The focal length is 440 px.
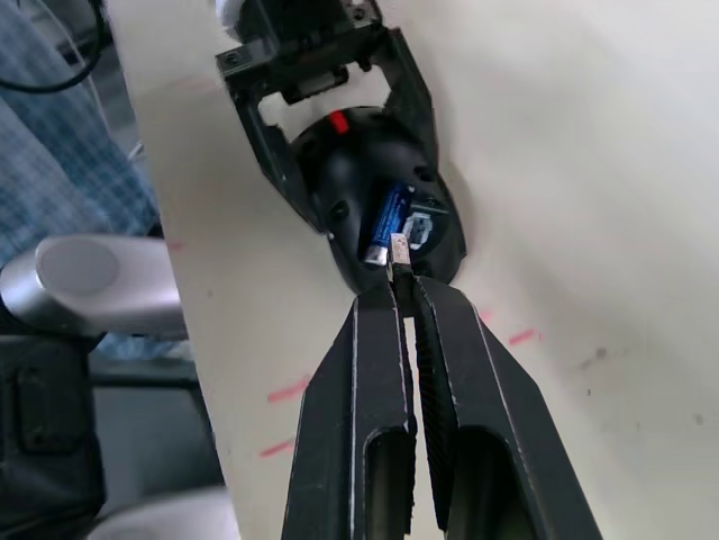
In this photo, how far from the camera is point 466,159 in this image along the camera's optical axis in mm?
227

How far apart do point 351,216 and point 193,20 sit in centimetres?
21.5

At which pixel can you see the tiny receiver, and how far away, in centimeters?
(399, 251), 11.1 centimeters

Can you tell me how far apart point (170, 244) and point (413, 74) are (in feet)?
0.497

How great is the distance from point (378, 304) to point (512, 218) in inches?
5.97

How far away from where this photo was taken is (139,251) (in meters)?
0.415

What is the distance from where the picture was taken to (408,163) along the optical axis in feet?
0.652

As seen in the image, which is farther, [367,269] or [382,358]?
[367,269]

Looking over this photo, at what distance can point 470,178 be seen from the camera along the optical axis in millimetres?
222

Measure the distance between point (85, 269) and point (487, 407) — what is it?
0.401 meters

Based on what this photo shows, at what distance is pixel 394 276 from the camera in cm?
9.6

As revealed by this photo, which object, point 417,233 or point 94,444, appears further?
point 94,444

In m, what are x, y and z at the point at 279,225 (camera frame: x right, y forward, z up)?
(-0.040, 0.228, 0.020)

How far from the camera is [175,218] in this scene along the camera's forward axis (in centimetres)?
24.0

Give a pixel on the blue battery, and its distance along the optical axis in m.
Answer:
[390, 215], 0.192 m

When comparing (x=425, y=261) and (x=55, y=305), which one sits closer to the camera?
(x=425, y=261)

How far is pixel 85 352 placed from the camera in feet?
1.257

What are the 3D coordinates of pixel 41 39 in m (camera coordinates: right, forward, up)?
(-0.548, 0.758, 0.391)

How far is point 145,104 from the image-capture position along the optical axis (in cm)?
27.9
